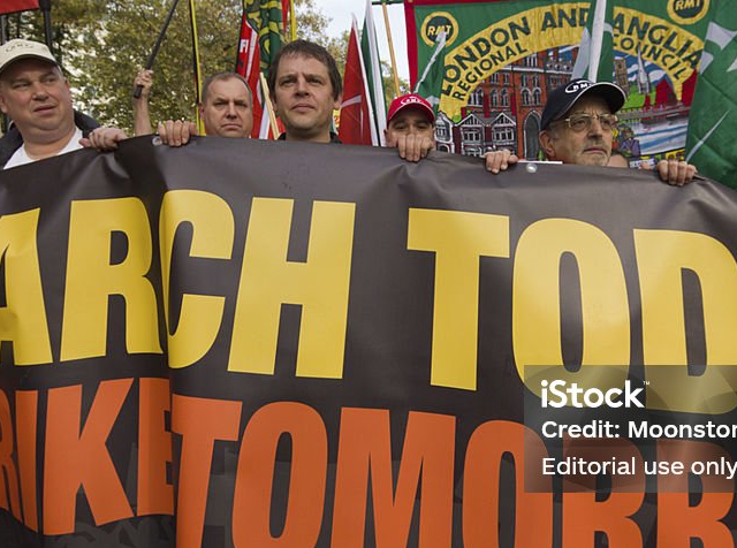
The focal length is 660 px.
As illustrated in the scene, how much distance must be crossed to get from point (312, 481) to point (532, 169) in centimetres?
112

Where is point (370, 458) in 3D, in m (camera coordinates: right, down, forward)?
(0.01, 0.53, 1.90)

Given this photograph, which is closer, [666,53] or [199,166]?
[199,166]

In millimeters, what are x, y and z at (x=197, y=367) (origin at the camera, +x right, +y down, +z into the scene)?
(-486, 269, 1920)

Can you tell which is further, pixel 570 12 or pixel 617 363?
pixel 570 12

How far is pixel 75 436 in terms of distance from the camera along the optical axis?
81.8 inches

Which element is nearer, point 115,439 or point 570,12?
point 115,439

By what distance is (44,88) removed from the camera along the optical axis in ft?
8.86

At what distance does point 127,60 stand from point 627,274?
22.4m

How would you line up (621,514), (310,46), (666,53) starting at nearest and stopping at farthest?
(621,514), (310,46), (666,53)

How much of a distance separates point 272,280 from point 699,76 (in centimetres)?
240

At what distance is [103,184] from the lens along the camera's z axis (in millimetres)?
2152

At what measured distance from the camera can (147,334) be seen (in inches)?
82.9

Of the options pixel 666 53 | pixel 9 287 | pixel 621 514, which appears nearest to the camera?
pixel 621 514

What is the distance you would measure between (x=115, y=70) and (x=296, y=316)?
22.0 metres

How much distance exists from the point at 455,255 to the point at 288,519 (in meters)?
0.90

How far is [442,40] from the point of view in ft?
17.6

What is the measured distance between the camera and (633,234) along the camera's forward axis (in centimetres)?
188

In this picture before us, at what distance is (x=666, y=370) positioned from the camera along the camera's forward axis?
1826 millimetres

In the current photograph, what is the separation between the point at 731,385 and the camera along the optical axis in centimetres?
182

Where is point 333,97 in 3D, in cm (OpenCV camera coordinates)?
(-14, -72, 269)

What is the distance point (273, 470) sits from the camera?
6.25 feet

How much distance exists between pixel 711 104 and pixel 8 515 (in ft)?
10.9
